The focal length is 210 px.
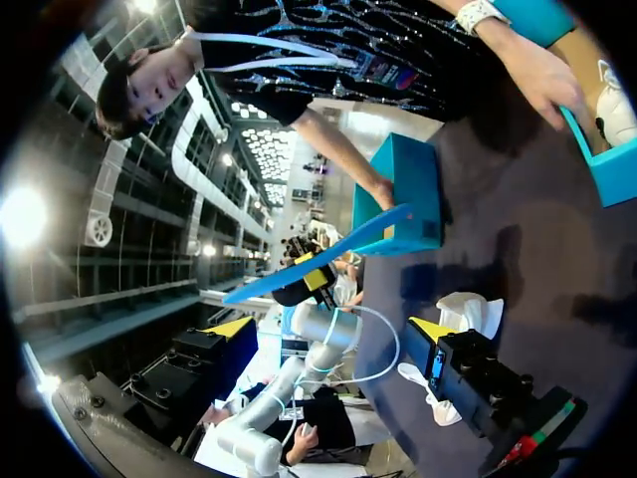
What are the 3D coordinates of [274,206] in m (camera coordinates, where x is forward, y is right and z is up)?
(7.855, -2.272, 1.489)

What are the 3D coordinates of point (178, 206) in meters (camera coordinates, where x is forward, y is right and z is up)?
(4.501, -4.173, 1.037)

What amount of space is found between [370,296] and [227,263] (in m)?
7.569

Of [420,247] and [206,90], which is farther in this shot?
[206,90]

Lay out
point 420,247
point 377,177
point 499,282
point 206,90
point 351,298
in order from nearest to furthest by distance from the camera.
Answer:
point 499,282, point 377,177, point 420,247, point 351,298, point 206,90

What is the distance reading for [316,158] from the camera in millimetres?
7137

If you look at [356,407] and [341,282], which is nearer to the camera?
[356,407]

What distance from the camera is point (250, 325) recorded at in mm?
101

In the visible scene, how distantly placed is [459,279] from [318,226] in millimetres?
2951

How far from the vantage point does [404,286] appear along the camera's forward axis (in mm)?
638

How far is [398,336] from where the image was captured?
62.2cm

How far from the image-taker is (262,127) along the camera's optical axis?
644.3 centimetres

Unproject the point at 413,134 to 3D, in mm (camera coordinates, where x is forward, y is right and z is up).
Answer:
(2084, 947, 1287)

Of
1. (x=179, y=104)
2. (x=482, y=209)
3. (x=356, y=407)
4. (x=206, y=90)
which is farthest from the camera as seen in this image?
(x=206, y=90)

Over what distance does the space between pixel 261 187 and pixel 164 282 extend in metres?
5.000

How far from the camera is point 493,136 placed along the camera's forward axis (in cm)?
29.1

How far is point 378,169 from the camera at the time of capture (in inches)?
27.76

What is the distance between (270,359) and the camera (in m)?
1.738

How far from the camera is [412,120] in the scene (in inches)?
82.19

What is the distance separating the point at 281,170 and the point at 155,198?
478.3cm

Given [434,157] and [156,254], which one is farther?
[156,254]

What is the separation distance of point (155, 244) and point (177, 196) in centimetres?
140.0

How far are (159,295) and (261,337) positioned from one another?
15.164 feet
